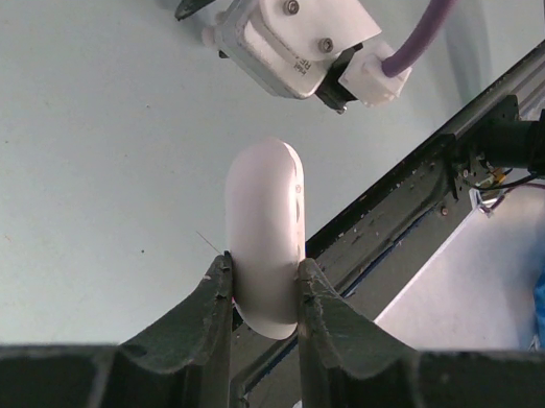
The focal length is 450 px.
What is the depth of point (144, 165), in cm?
31.0
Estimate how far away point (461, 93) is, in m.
0.58
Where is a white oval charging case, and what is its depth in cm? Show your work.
Location: (263, 183)
Endpoints: (265, 140), (265, 335)
Size in pixels = 335 - 140 = 195 px
Physical size ≈ 6.2 cm
Depth = focal length × physical size / size in pixels = 450 × 6.2 / 195 = 14.3 cm
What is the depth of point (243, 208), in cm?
13.7
